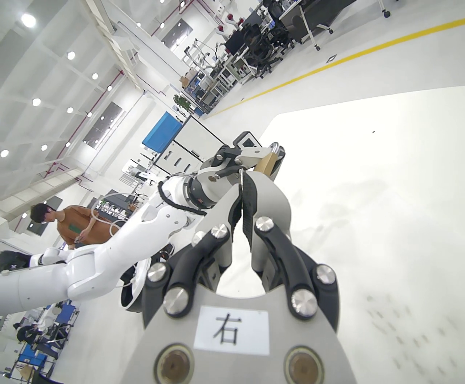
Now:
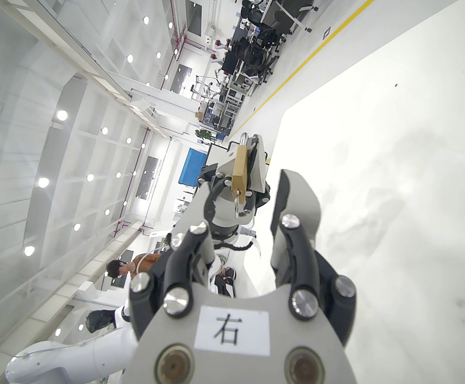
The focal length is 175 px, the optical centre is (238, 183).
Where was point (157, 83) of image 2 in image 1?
[150, 28]
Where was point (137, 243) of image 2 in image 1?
[69, 192]
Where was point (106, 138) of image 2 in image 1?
[69, 64]
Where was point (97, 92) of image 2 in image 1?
[78, 10]
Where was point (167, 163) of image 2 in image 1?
[131, 117]
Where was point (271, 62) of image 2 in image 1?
[274, 61]
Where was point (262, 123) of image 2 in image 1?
[246, 116]
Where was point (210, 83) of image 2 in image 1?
[207, 54]
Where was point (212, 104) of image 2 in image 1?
[201, 76]
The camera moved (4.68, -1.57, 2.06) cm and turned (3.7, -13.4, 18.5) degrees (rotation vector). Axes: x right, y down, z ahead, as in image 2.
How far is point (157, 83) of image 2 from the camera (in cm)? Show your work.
In image 1: (150, 28)
Lens distortion: too large to triangulate
Depth ≈ 573.4 cm
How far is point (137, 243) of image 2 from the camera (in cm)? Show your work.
In image 1: (69, 192)
Lens distortion: too large to triangulate
Depth ≈ 570.4 cm
